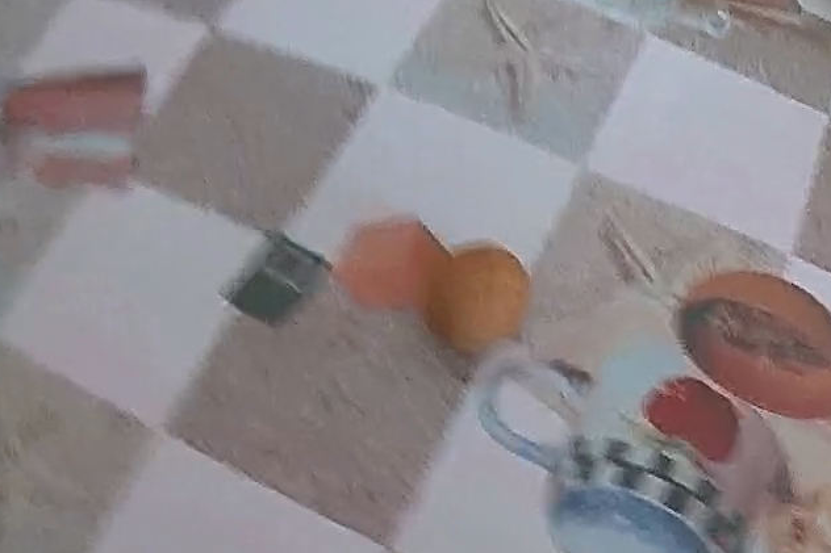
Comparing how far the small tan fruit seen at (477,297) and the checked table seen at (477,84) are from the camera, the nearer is the small tan fruit.
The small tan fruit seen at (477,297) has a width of 0.9 inches.
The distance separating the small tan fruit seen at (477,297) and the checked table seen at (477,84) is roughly 3.5 inches.
